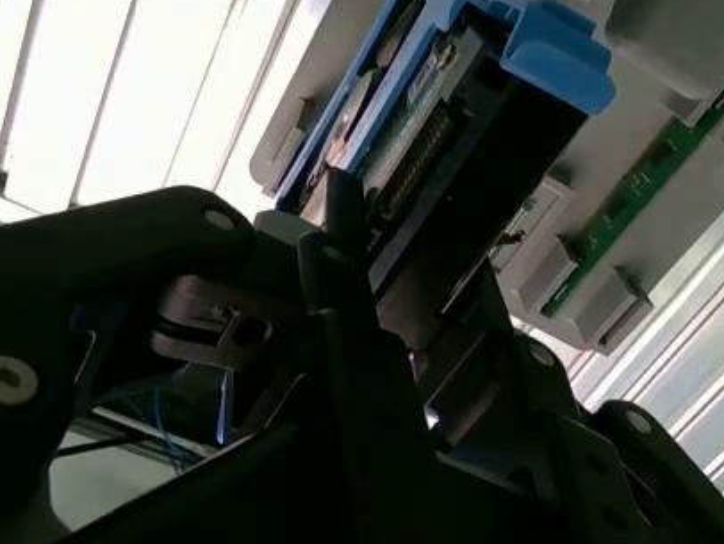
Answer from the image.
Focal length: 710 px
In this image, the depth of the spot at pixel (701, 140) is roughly 29.2 cm.
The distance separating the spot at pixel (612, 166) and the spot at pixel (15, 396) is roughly 30.2 cm.
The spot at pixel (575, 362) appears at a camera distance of 39.0 cm.
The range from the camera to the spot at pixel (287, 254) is 11.9 cm.
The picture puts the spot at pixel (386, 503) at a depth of 7.2 cm.
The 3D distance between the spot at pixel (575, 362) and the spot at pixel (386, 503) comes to 33.9 cm.
